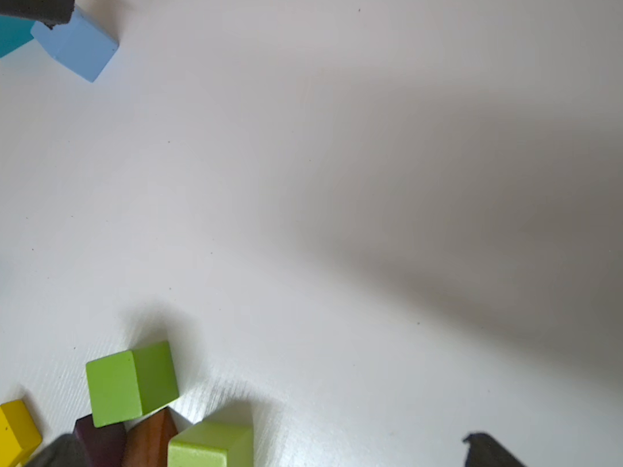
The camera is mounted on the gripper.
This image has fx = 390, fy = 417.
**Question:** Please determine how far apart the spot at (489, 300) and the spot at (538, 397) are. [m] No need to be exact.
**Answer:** 0.04 m.

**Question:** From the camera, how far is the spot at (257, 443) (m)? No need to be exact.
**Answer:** 0.19 m.

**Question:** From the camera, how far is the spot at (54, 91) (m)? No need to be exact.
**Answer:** 0.24 m.

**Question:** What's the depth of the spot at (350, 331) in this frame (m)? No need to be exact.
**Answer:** 0.18 m.

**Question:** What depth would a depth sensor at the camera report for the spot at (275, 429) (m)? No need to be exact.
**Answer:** 0.19 m.

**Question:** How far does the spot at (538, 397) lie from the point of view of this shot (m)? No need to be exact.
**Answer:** 0.17 m.

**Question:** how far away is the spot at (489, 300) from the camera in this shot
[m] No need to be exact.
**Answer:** 0.18 m.

